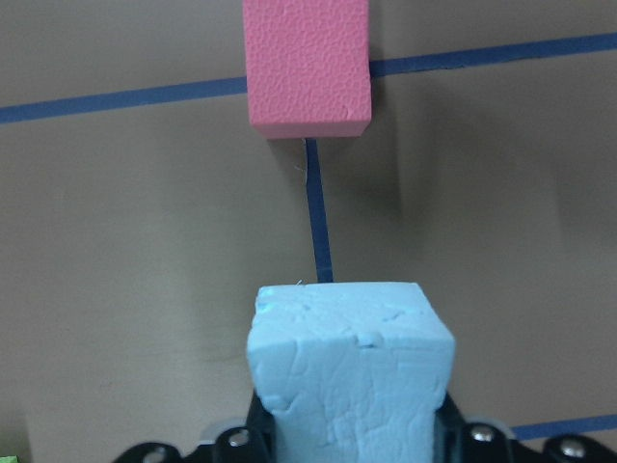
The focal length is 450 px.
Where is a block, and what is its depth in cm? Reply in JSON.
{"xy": [350, 359], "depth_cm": 12.7}
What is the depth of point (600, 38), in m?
0.270
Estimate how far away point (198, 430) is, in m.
0.294
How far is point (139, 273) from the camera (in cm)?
28.6
